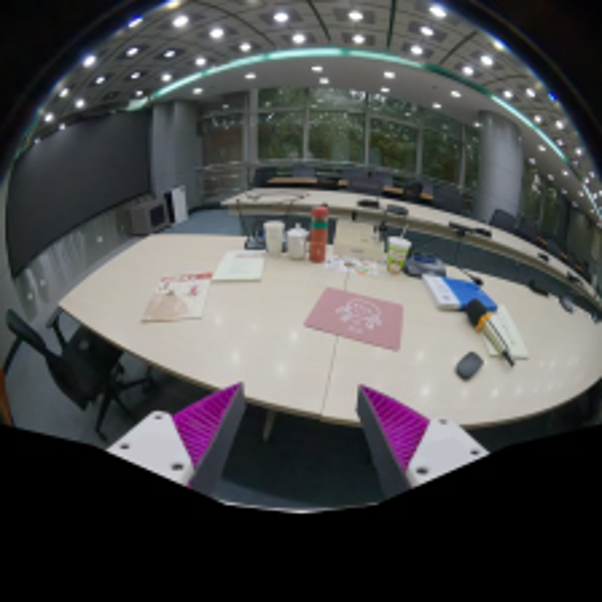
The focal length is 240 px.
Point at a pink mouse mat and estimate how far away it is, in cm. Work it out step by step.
Pixel: (353, 318)
Endpoints: (314, 307), (400, 328)
Apparent span = √((400 − 314)² + (328 − 307)²) = 89 px
Actual span ≈ 25.7 cm
Depth = focal length × actual span / apparent span = 240 × 25.7 / 89 = 69.3 cm
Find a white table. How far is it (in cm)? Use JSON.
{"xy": [270, 337], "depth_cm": 58.6}
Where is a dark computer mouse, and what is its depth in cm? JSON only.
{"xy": [468, 366], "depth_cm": 46.2}
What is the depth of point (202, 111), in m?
3.93
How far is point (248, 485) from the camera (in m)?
0.80
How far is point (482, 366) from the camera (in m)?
0.48
